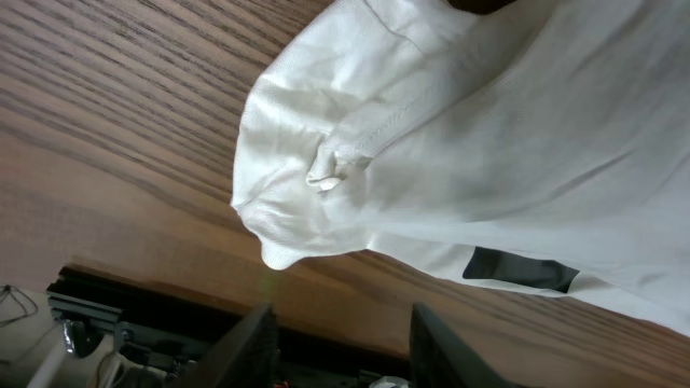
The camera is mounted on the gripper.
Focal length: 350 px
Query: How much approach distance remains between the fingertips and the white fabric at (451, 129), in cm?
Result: 6.0
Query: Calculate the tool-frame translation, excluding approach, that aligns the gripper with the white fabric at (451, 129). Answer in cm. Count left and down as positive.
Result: -4.1, -3.6
